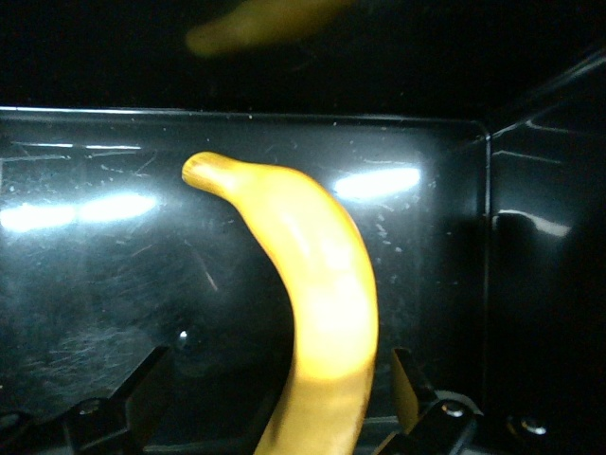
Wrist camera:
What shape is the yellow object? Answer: long and curved
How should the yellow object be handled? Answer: grip it gently around the middle
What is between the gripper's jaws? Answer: a banana
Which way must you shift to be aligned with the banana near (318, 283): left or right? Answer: right
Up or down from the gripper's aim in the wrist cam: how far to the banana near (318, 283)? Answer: up: 4.5 centimetres
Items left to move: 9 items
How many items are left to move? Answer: There are 9 items left to move.
